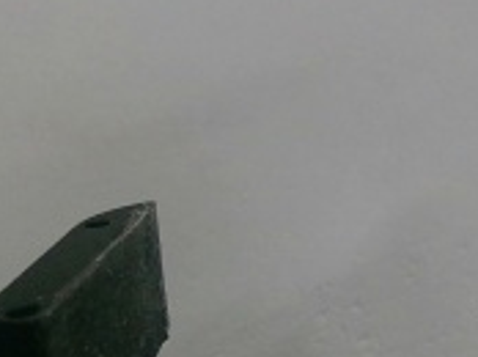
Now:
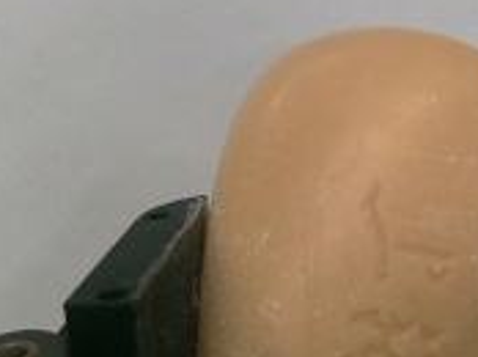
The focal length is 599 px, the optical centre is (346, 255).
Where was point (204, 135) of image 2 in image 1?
[477, 70]
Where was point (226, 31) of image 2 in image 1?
out of view
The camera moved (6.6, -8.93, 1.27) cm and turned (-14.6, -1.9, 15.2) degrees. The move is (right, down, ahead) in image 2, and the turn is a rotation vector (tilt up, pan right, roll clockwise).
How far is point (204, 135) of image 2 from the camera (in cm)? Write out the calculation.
Same point in image 1: (477, 70)
Lens distortion: small
Corrected for the turn = (477, 70) rotated by (14.6, 1.9, -15.2) degrees = (434, -153)
Shift in y = -153 - 135 = -288 px
Pixels from centre = -153 - 255 = -408 px
Depth = (focal length * move down - pixels from centre * move ahead) / shift = (599 * (-8.93) - (-408) * 1.27) / (-288) = (-5349.07 - (-518.16)) / (-288) = -4830.91 / (-288) = 16.8 cm
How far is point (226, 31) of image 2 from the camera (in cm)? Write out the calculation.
Same point in image 1: out of view, so can't triangulate
Depth ~ 17.5 cm
